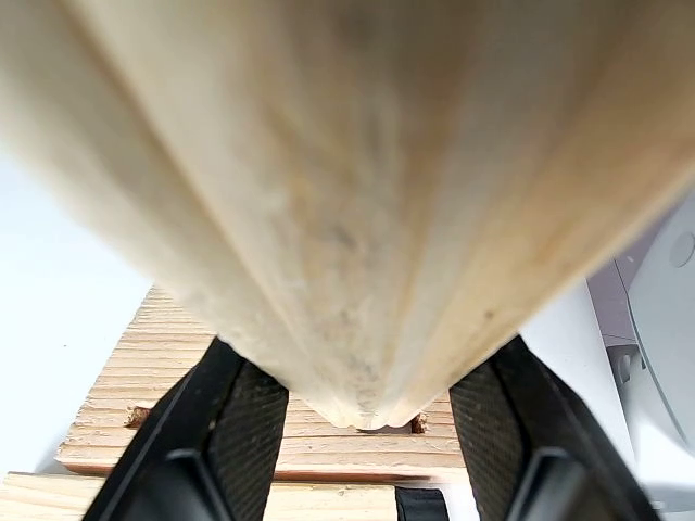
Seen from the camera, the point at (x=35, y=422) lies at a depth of 21.9 cm.
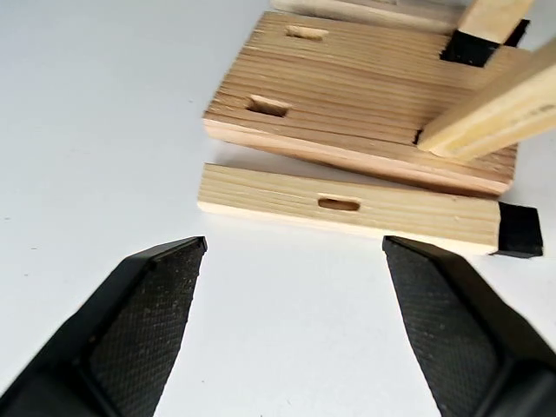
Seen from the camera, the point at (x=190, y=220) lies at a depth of 21.5 cm.
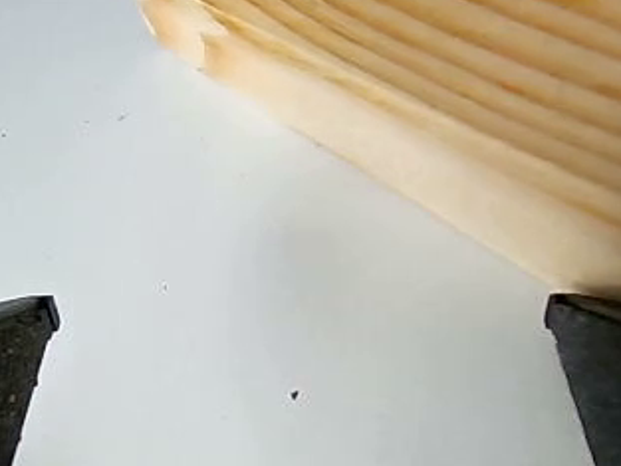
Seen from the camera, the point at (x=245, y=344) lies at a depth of 12.0 cm.
